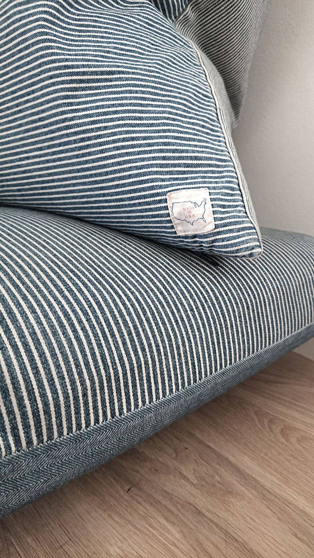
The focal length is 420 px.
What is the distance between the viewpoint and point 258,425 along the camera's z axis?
0.56 meters

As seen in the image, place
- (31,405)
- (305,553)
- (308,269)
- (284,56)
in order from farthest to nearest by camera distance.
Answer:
(284,56), (308,269), (305,553), (31,405)

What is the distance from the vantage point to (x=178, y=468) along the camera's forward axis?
1.58 ft

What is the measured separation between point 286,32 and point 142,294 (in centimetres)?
75

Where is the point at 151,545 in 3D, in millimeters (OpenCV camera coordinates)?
(-5, 245, 386)

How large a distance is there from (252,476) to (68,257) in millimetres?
316

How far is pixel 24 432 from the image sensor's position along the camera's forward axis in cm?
30

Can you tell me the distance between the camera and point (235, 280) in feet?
1.57

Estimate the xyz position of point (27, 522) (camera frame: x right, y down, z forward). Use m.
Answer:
(-0.12, 0.23, 0.40)

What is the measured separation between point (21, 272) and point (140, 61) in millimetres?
264

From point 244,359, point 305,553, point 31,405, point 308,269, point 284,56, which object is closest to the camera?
point 31,405

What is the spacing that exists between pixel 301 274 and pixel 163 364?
0.27 metres

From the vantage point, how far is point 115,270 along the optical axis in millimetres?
405

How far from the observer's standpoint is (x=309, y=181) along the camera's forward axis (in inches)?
34.0

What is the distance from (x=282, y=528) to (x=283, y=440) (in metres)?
0.14

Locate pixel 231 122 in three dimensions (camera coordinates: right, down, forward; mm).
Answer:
(146, -308, 828)

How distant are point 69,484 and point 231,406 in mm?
249

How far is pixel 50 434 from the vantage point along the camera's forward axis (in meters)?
0.32

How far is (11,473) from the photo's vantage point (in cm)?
31

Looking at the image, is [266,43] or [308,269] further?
[266,43]

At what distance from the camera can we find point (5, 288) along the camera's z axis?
34 cm

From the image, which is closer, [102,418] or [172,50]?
[102,418]

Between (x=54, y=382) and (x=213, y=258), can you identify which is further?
(x=213, y=258)
